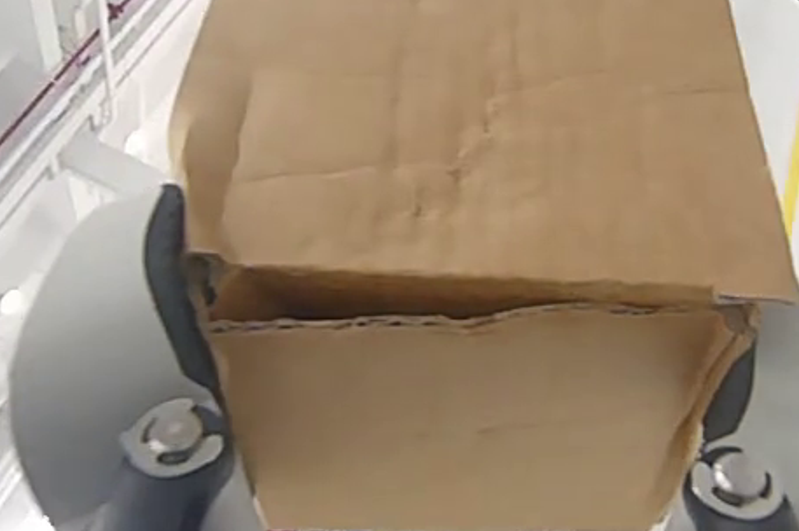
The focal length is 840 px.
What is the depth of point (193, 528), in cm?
8.2
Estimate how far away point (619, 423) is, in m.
0.118
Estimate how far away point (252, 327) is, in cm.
10.0
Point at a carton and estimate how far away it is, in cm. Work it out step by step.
Location: (485, 130)
Edges: (188, 212), (782, 225)
Apparent size = sqrt((782 - 188)**2 + (225 - 212)**2) = 594 px
Actual size ~ 7.3 cm
Depth = focal length * actual size / apparent size = 840 * 7.3 / 594 = 10.3 cm
